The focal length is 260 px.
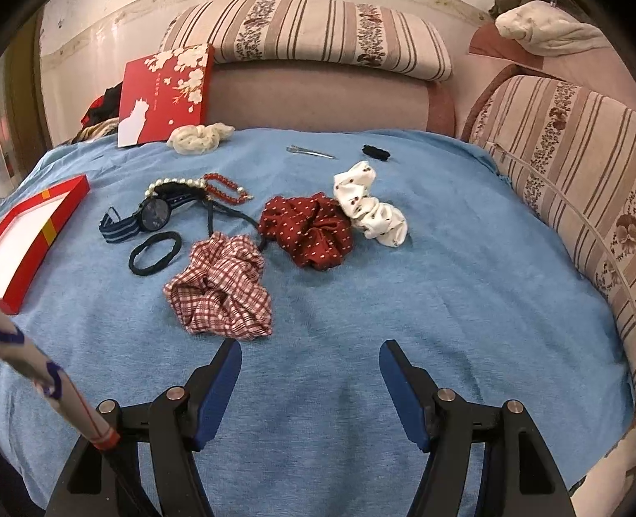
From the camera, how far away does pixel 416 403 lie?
6.8cm

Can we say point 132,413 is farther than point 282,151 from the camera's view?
No

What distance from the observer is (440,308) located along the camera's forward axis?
0.603 feet

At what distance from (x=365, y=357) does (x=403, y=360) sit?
2.56 inches

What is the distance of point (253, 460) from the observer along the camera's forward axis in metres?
0.098

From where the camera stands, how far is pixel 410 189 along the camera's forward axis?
326mm

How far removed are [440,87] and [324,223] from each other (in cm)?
62.7

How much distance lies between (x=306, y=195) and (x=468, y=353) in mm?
235

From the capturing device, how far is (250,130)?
51.0cm

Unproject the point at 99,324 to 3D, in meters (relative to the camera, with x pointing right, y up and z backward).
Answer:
(-0.175, -0.049, -0.141)

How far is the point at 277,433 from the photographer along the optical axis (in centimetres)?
11.2

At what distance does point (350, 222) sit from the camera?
225mm

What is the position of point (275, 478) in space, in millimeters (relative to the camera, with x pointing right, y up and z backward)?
(-21, -112, -92)

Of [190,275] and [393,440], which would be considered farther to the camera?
[190,275]

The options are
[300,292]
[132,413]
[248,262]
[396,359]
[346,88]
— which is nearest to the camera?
[132,413]

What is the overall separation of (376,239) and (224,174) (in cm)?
21.9

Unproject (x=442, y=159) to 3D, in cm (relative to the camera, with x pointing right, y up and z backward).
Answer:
(25.7, 20.7, -45.1)

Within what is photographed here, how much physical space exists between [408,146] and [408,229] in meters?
0.321

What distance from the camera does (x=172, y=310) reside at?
0.165 m

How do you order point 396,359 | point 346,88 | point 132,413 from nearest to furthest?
point 132,413 → point 396,359 → point 346,88

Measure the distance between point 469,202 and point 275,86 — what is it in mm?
489

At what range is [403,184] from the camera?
33.3cm

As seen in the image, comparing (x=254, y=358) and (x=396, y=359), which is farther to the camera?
(x=254, y=358)
